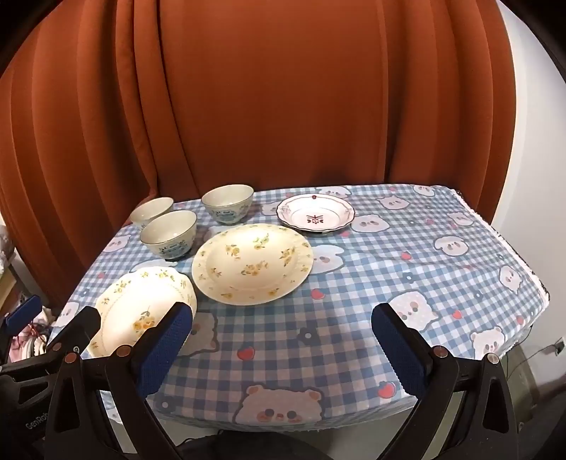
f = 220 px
Between pixel (349,340) and the tabletop near (407,255), how much farther out is the latter?
[A] 6.8 cm
[B] 12.4 cm
[C] 3.7 cm
-> B
I'd like the distance from the camera to pixel (176,243).
[A] 52.6 cm
[B] 35.7 cm
-> B
How far into the scene is pixel (350,101), counting from the camera?
[A] 89.2 cm
[B] 48.3 cm
-> B
closest to cam between pixel (287,219) and pixel (170,386)?
[A] pixel (170,386)
[B] pixel (287,219)
-> A
Can you estimate how far the tabletop near (407,255) is from pixel (350,101)?
[A] 42.6 cm
[B] 21.5 cm
-> A
